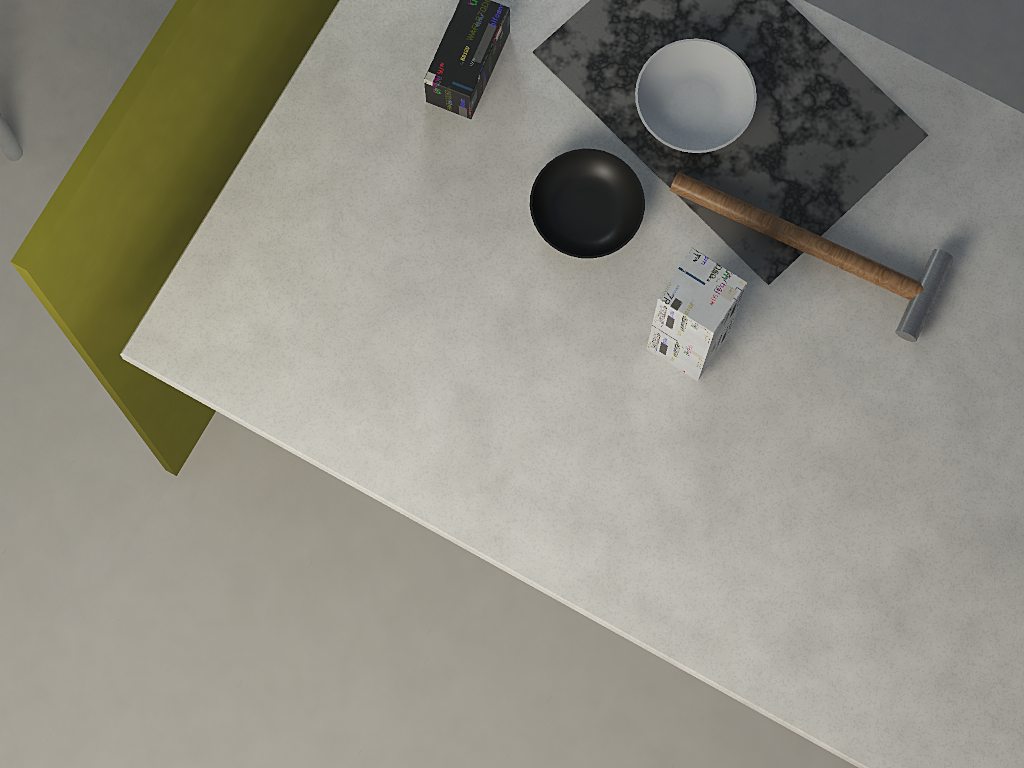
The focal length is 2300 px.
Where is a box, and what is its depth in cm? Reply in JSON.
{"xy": [467, 56], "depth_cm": 269.3}
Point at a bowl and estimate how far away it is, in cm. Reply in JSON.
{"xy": [695, 95], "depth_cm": 275.5}
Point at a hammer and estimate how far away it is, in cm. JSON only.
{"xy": [831, 252], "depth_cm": 268.7}
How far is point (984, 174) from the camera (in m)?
2.738
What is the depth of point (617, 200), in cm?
272.6
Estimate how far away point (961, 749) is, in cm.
257.9
